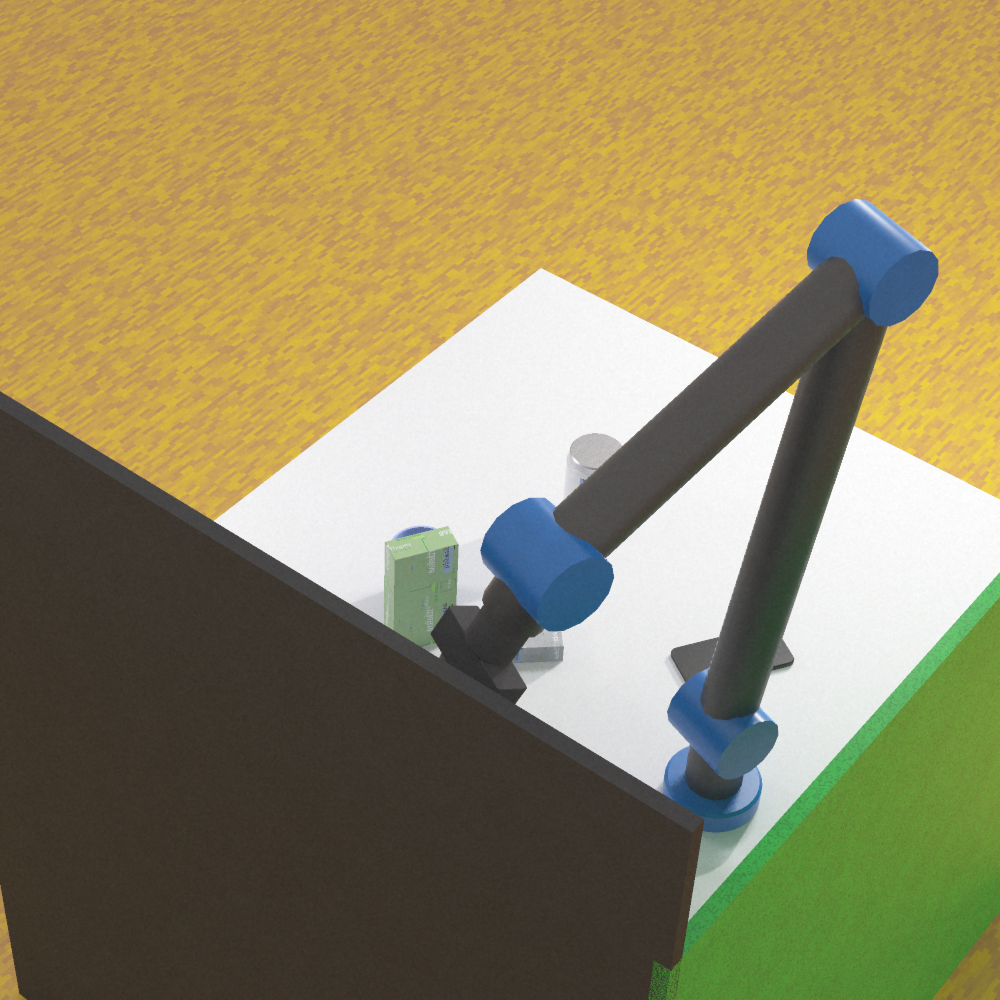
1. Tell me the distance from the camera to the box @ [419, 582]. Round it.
3.0 metres
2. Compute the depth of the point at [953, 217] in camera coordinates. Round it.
4.9 metres
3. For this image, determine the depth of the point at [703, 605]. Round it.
3.1 metres
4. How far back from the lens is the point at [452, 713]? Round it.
2.3 metres
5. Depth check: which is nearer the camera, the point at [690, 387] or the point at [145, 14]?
the point at [690, 387]
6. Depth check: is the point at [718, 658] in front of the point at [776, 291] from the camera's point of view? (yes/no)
yes
